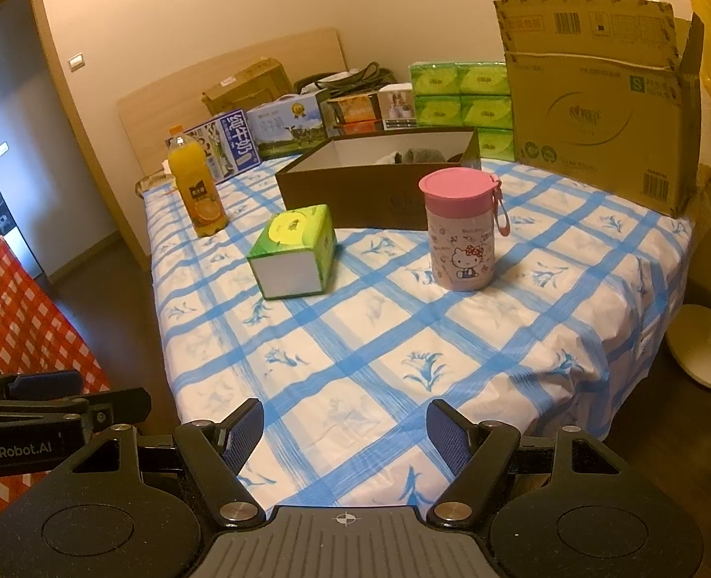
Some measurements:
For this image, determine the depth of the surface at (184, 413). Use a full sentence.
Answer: Seen from the camera, the surface at (184, 413) lies at a depth of 38.8cm.
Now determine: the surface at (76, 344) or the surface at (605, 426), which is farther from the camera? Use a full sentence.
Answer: For the surface at (76, 344) versus the surface at (605, 426), the deeper object is the surface at (76, 344).
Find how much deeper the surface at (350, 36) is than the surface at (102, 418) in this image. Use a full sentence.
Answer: The distance from the camera to the surface at (350, 36) exceeds that to the surface at (102, 418) by 167.4cm.
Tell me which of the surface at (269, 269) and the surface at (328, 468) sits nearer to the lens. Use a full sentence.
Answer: Between the surface at (269, 269) and the surface at (328, 468), the one closer to the camera is the surface at (328, 468).
